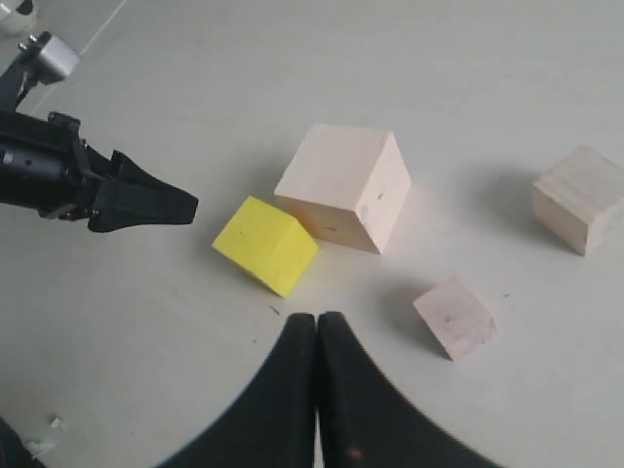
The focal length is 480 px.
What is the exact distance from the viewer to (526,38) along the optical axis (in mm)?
494

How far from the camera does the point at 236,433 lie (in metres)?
0.069

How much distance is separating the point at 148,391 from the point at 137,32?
64.2cm

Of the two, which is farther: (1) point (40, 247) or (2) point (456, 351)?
(1) point (40, 247)

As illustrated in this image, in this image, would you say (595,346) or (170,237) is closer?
(595,346)

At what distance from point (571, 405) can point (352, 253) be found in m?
0.203

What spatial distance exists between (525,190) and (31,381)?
53.4 cm

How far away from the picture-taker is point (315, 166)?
1.333ft

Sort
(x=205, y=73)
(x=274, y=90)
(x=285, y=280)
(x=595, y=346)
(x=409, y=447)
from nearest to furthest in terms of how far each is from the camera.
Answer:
(x=409, y=447)
(x=595, y=346)
(x=285, y=280)
(x=274, y=90)
(x=205, y=73)

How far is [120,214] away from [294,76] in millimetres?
335

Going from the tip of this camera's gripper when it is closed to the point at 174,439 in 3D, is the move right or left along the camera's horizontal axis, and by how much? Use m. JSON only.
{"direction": "left", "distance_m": 0.120}

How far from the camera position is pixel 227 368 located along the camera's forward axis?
43.6 cm

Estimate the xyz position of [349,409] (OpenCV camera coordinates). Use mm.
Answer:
(6, 30, 75)

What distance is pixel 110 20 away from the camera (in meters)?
0.917

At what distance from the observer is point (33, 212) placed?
687 mm

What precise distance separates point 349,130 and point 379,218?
81 mm

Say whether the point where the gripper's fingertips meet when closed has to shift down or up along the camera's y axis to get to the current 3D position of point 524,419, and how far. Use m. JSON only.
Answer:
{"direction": "down", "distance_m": 0.103}

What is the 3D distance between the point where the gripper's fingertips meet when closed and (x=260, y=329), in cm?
33.3

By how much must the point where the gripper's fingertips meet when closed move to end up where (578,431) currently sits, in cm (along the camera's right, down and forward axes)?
(17.0, 10.4, 19.0)

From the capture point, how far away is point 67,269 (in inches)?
23.35

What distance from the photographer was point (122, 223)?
1.198 feet

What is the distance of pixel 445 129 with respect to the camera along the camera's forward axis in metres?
0.474

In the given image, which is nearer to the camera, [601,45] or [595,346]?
[595,346]

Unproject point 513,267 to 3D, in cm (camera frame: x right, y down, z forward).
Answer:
(15.9, 4.1, 37.9)

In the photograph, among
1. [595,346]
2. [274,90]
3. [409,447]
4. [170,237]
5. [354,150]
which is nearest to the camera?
[409,447]

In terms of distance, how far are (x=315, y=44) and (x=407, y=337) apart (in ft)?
1.352

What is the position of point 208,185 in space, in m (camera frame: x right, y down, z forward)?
(-0.122, -0.036, 0.572)
